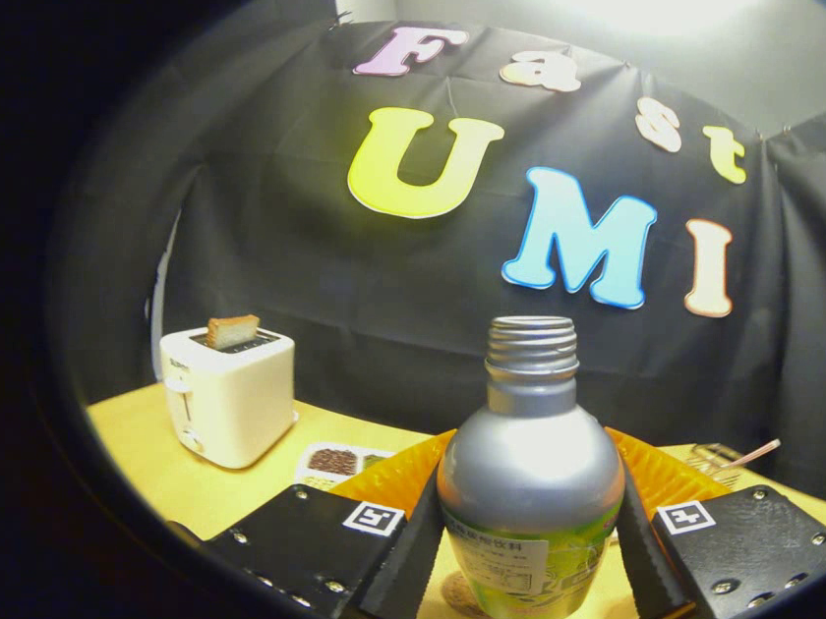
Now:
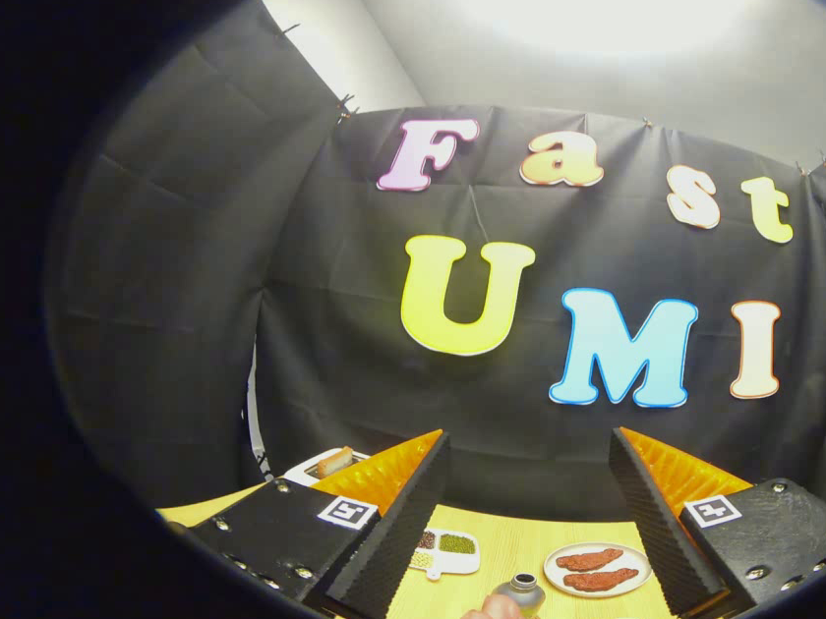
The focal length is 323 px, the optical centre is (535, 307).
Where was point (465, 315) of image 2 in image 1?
[420, 178]
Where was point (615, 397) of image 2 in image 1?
[571, 285]
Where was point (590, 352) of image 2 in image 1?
[550, 230]
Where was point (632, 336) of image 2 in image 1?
[593, 223]
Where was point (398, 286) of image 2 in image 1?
[352, 149]
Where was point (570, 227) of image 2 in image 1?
[541, 121]
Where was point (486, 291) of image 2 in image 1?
[447, 157]
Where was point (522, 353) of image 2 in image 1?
[476, 225]
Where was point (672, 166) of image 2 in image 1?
[643, 97]
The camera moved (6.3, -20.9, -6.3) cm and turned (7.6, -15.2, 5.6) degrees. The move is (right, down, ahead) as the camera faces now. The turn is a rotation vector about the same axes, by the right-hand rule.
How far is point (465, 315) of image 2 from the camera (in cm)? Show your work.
In image 1: (420, 178)
Lens distortion: too large to triangulate
Estimated depth ≈ 70.7 cm
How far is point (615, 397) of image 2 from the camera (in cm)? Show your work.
In image 1: (571, 285)
Lens distortion: too large to triangulate
Estimated depth ≈ 66.9 cm
